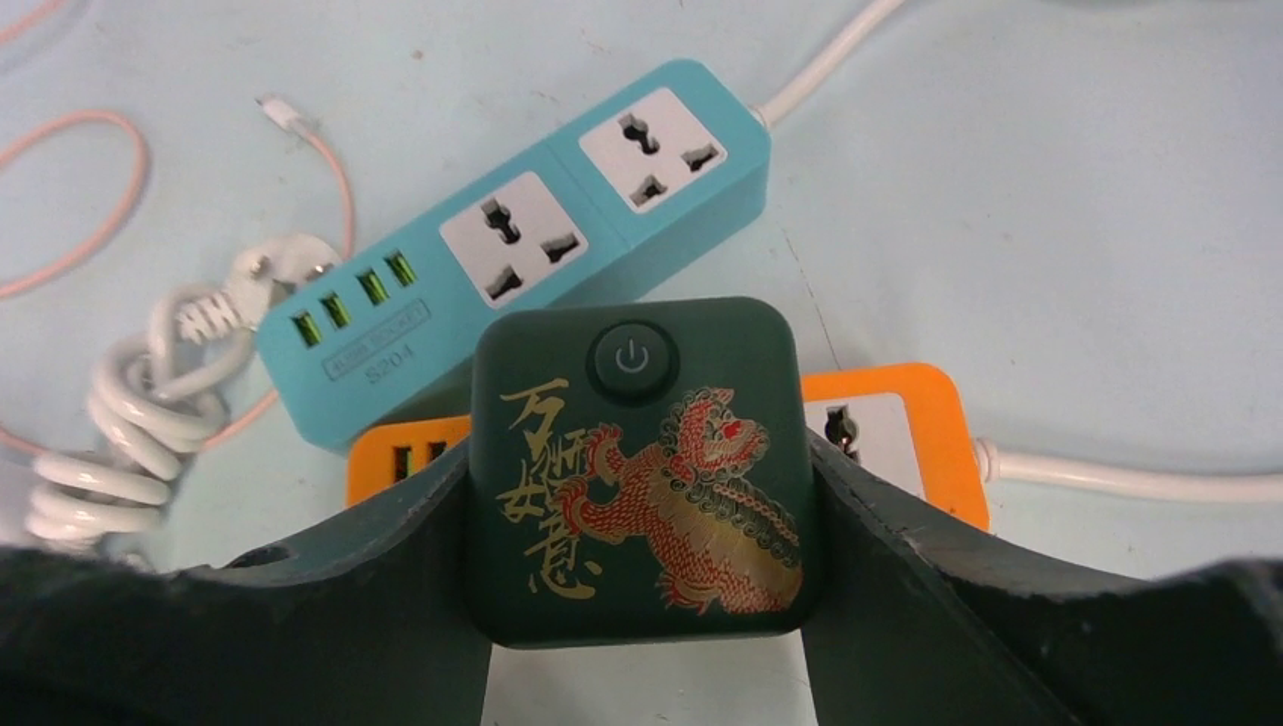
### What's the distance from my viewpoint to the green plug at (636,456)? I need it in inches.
4.0 in

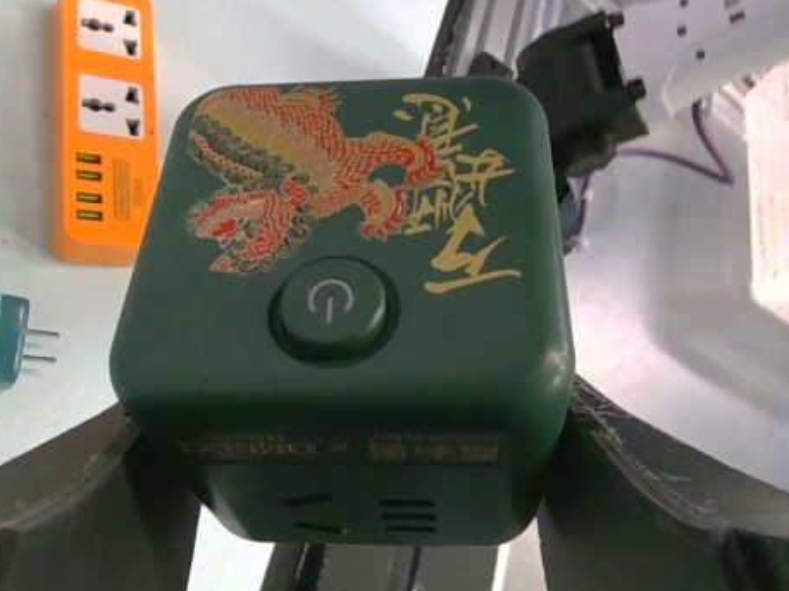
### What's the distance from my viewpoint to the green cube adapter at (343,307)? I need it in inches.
3.5 in

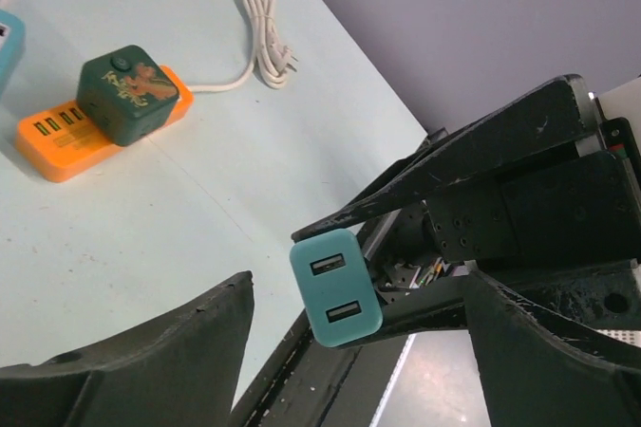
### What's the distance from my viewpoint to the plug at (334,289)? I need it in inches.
5.9 in

